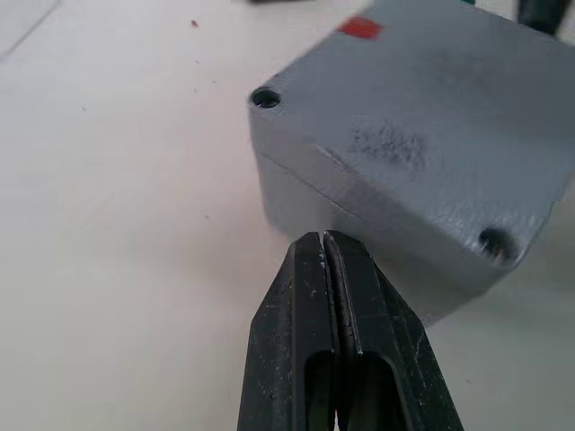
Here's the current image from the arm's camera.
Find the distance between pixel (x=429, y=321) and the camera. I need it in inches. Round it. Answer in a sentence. The range from the camera to pixel (x=429, y=321) is 4 in.
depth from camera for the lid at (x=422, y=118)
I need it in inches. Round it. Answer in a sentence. The lid at (x=422, y=118) lies at roughly 3 in from the camera.
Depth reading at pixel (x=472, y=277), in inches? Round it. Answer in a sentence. The camera depth at pixel (x=472, y=277) is 3 in.
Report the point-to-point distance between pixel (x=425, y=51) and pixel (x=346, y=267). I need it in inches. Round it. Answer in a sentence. The segment joining pixel (x=425, y=51) and pixel (x=346, y=267) has a length of 3 in.
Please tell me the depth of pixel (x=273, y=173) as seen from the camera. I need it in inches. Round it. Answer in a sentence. Pixel (x=273, y=173) appears at a camera distance of 4 in.
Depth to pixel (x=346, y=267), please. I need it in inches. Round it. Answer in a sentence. In this image, the depth of pixel (x=346, y=267) is roughly 3 in.
